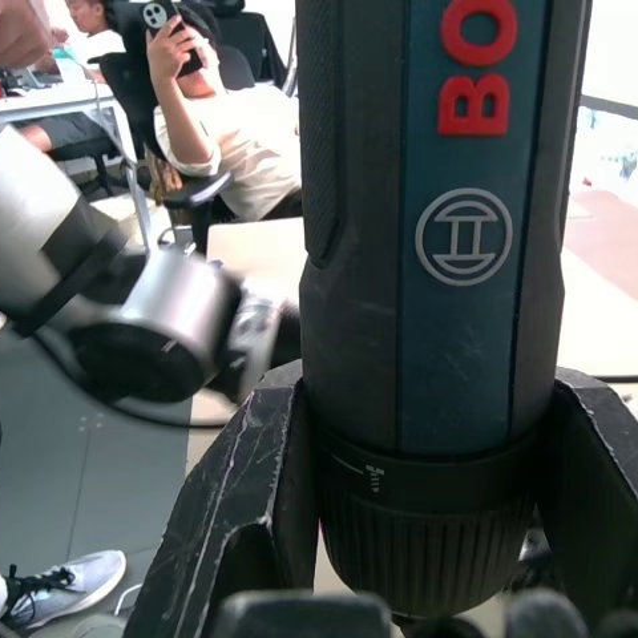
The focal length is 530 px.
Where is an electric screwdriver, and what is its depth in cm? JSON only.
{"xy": [439, 103], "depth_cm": 5.8}
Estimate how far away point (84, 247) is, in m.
0.25
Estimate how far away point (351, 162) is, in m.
0.06
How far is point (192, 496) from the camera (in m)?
0.06
